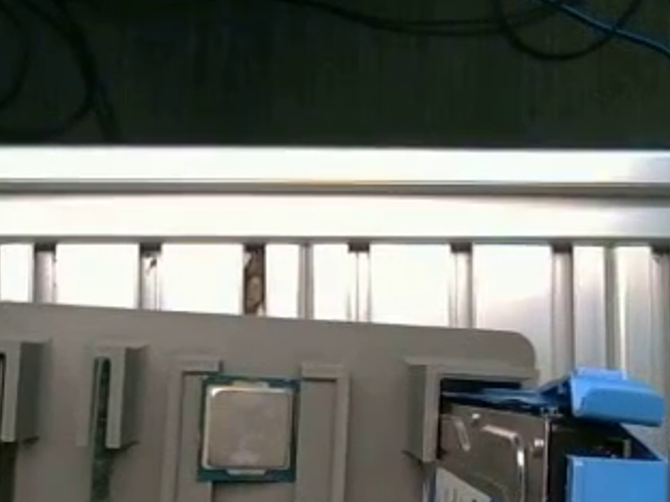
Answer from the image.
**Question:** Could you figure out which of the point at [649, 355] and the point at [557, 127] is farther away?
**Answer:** The point at [557, 127]

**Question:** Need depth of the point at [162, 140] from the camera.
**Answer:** 117.5 centimeters

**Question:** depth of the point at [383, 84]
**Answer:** 119.0 centimeters

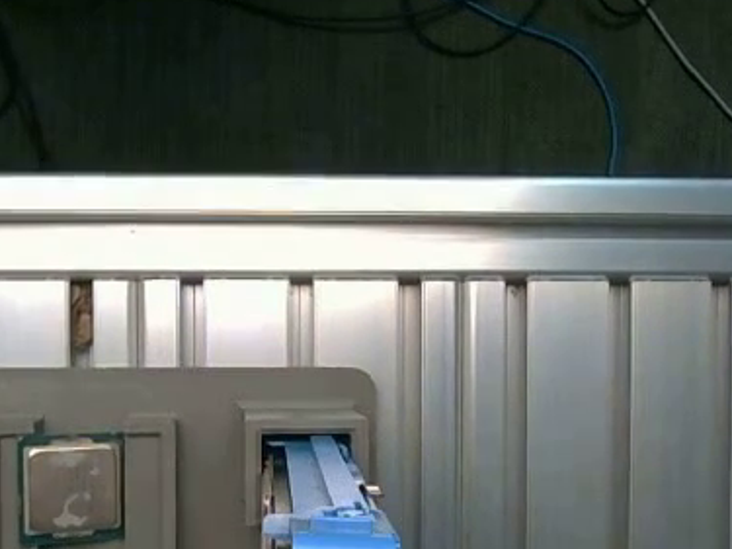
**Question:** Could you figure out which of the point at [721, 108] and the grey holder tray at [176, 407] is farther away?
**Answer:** The point at [721, 108]

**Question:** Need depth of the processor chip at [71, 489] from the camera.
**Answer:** 24.6 centimeters

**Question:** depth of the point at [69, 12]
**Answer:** 108.9 centimeters

